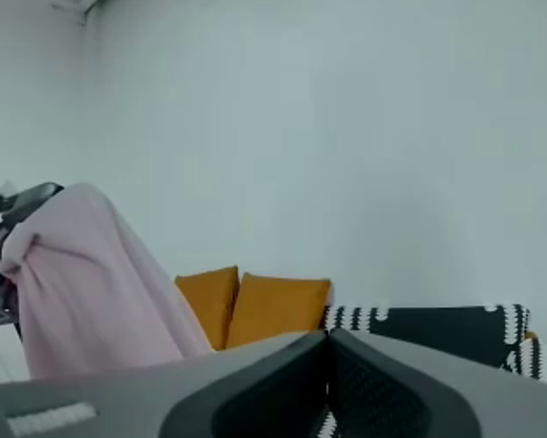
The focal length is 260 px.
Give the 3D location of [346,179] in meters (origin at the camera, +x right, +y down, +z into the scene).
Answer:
(0.280, -0.153, 0.983)

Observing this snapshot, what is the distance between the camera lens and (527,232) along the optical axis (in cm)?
64.8

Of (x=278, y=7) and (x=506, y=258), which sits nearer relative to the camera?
(x=506, y=258)

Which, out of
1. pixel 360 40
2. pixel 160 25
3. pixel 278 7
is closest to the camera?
pixel 360 40

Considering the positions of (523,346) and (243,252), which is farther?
(243,252)

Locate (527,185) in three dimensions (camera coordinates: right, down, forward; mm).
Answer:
(847, -110, 628)

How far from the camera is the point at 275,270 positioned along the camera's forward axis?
3.992ft

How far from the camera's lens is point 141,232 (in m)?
1.69

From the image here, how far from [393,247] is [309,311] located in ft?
1.36

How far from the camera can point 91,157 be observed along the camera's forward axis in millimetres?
1959

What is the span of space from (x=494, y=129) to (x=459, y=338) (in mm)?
772

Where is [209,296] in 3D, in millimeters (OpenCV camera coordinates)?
(-323, 380, 1299)

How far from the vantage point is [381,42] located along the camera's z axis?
2.644 ft

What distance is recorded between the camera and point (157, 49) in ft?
4.68

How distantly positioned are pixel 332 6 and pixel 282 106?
0.47 m

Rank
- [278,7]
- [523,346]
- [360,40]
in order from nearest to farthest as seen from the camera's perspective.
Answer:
[523,346] → [360,40] → [278,7]

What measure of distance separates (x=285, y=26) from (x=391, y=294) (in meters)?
1.22

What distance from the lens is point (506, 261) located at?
70.4 centimetres

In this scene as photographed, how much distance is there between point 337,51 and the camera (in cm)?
90.0

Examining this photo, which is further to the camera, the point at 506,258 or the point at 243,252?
the point at 243,252

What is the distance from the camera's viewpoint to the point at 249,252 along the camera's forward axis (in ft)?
4.20

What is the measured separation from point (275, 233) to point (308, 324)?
0.42 metres

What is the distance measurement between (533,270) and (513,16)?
3.068 feet
